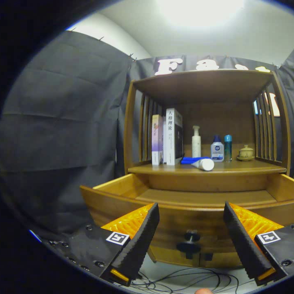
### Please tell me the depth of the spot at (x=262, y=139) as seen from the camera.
42.7 centimeters

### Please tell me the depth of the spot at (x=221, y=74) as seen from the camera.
36.1 centimeters

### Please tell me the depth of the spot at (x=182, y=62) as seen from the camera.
111.1 centimeters

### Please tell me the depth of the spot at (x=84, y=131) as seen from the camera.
87.7 centimeters

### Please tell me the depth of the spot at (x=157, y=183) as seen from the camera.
49.1 centimeters

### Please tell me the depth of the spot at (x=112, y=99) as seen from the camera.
107.7 centimeters

